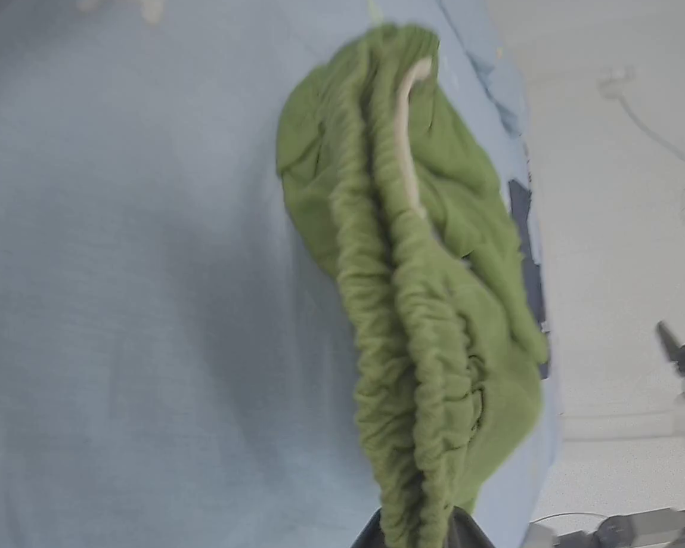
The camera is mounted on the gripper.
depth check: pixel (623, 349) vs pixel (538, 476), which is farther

Pixel (623, 349).

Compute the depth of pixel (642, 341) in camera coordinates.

About 61.6 cm.

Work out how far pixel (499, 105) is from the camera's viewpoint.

About 68.6 cm.

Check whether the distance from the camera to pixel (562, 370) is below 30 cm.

No.

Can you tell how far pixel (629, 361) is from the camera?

About 62.7 cm.

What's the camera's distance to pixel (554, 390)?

About 73.3 cm.

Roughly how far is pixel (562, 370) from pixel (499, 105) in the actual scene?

About 78.3 cm.

